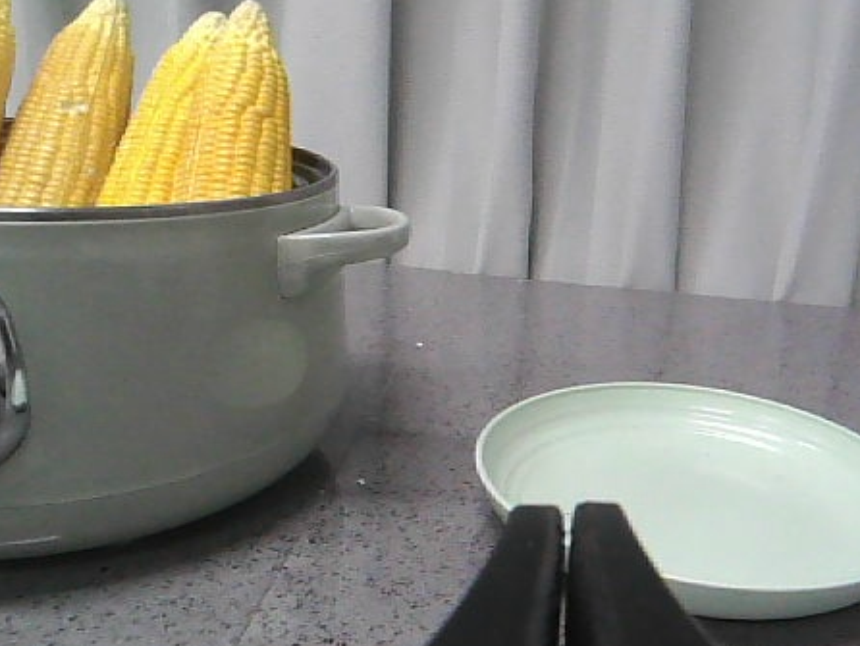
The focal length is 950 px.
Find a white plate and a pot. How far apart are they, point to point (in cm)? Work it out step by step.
White plate: pixel (770, 511), depth ≈ 43.1 cm
Pot: pixel (153, 351), depth ≈ 32.9 cm
Difference across the image ≈ 24.5 cm
Depth difference = 43.1 - 32.9 = 10.2 cm
Straight-line distance = √(difference across the image² + depth difference²) = √(24.5² + 10.2²) = 26.5 cm
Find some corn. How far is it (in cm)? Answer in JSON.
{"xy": [66, 130], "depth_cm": 44.9}
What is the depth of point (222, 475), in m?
0.36
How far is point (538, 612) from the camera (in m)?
0.09
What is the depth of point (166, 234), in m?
0.33
